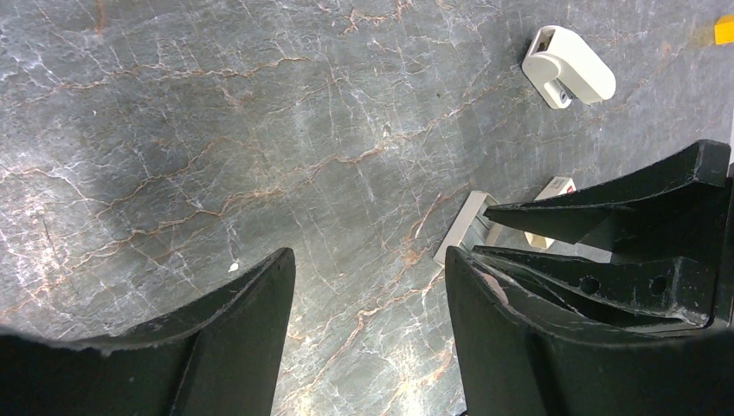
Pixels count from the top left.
the white stapler lateral displacement (inches; use signs: + is right): 5
the white stapler z-depth (inches): 10
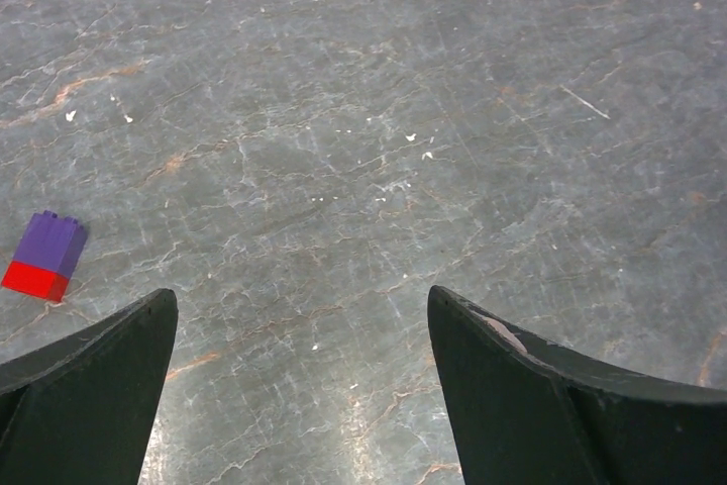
the red block at (29,280) lateral displacement (inches; use signs: + is right): -8
the purple-and-red block at (50,247) z-depth (inches): 12
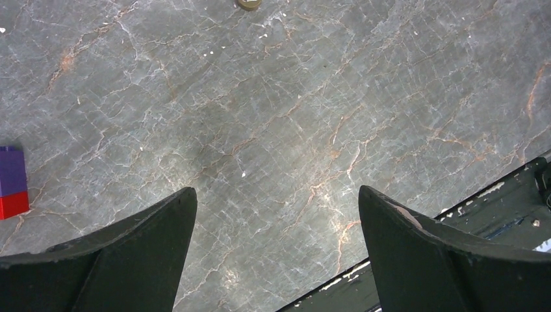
the purple-and-red block lateral displacement (inches; positive means right): -9
the purple-and-red block z-depth (inches): 10
